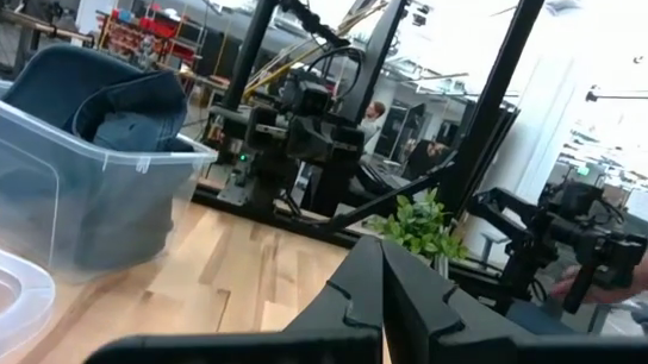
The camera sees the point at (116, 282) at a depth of 38 cm.
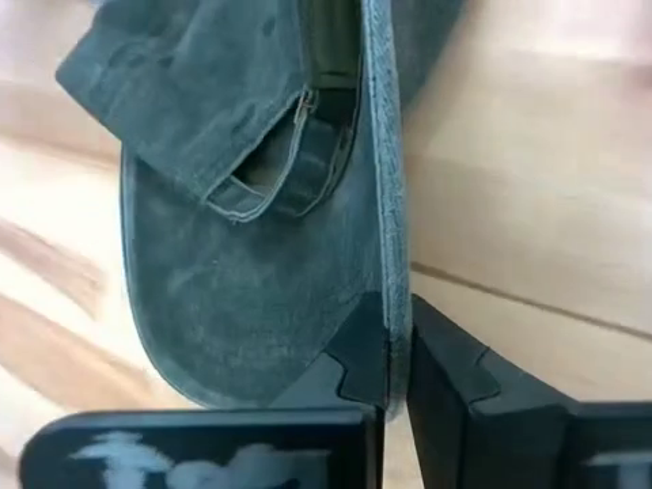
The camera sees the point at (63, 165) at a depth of 27 cm.
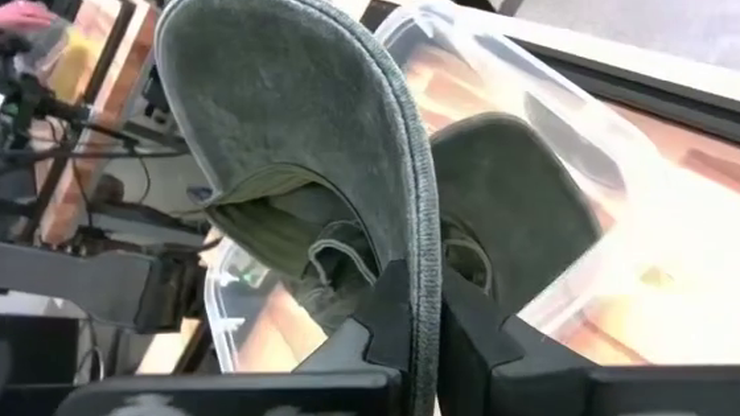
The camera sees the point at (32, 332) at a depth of 287 cm.
